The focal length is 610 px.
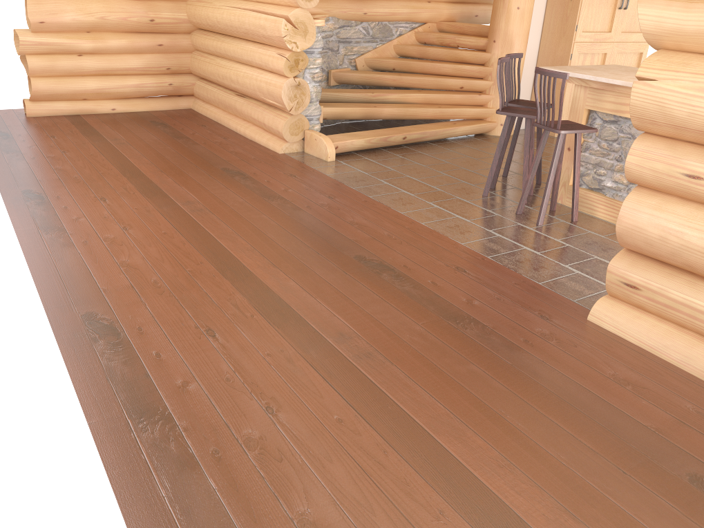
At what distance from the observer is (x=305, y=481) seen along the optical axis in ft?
8.28

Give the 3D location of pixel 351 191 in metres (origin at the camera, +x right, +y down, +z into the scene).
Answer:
(-0.01, -0.73, 6.14)

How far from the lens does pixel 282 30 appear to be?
6.73 m

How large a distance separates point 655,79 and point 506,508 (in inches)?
94.7

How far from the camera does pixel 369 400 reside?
120 inches

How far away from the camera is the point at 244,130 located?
8064 mm

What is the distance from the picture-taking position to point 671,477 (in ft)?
8.69

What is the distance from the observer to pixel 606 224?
559 cm

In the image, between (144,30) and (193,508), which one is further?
(144,30)

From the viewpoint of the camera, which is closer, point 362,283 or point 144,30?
point 362,283

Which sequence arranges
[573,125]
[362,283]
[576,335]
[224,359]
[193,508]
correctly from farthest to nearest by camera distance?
[573,125] > [362,283] > [576,335] > [224,359] > [193,508]

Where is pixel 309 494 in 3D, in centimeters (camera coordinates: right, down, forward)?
(-17, 92, 246)

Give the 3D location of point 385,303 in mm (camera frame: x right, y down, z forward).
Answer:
(216, 258, 3982)

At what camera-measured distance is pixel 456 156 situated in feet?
25.1

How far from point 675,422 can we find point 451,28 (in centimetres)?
757

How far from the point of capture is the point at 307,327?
3.66 metres

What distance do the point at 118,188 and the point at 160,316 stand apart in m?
2.64

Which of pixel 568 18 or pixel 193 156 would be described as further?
pixel 568 18

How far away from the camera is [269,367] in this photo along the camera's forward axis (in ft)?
10.7

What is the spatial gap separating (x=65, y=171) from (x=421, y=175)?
3.74 meters

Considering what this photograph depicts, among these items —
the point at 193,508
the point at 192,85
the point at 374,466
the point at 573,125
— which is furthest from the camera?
the point at 192,85

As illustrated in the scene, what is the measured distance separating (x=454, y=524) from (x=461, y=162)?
5.61 m

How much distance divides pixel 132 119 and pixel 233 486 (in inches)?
289
